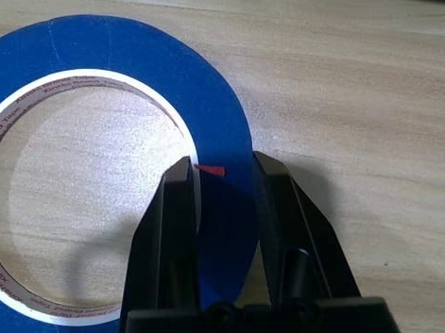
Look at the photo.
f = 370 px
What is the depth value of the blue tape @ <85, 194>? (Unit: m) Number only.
0.151

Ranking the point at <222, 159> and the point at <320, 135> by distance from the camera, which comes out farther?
point at <320, 135>

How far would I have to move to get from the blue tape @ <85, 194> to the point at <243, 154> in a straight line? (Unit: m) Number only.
0.068

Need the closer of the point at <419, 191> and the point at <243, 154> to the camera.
point at <243, 154>

